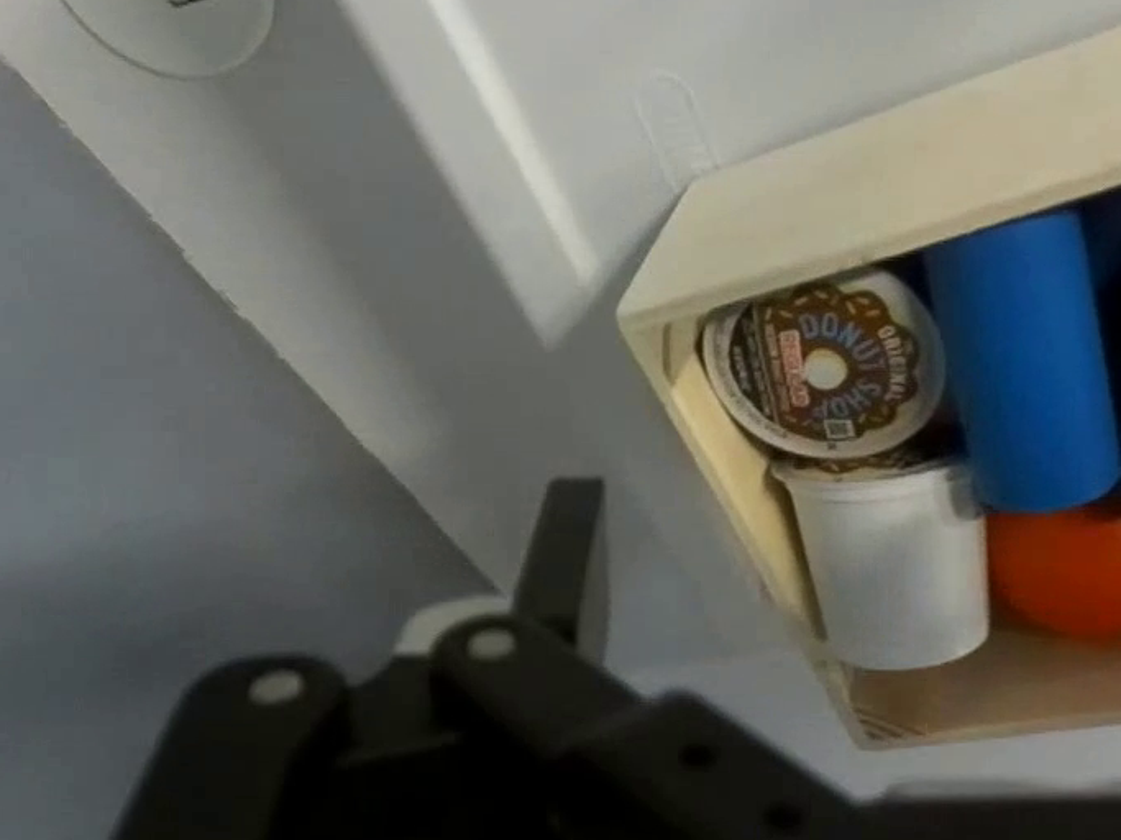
Ignore everything else; how wide is the white cup (m)? Leave out the unit.
Answer: 0.039
Where along the depth axis is the white cup, counting from the camera (m)? Leave out the unit.
Answer: 0.252
